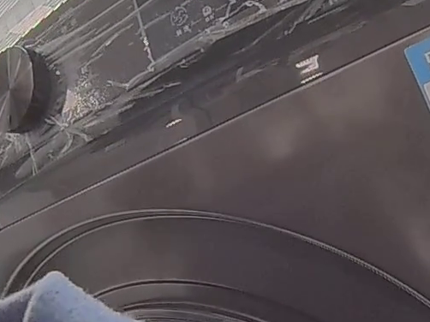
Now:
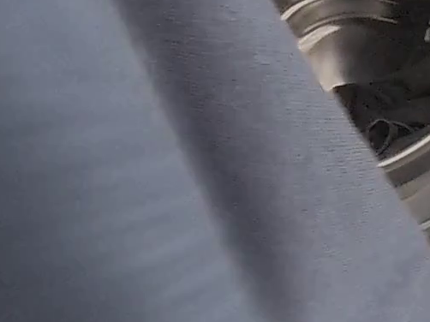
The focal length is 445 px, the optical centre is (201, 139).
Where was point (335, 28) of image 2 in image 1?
out of view
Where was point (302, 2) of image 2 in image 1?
out of view
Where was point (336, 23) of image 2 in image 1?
out of view
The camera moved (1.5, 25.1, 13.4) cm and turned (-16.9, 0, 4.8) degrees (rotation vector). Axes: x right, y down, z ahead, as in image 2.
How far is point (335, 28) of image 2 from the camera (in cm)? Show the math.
Same point in image 1: out of view, so can't triangulate
Depth by eye: about 46.7 cm
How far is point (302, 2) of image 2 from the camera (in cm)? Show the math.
Same point in image 1: out of view, so can't triangulate
Depth by eye: about 46.5 cm
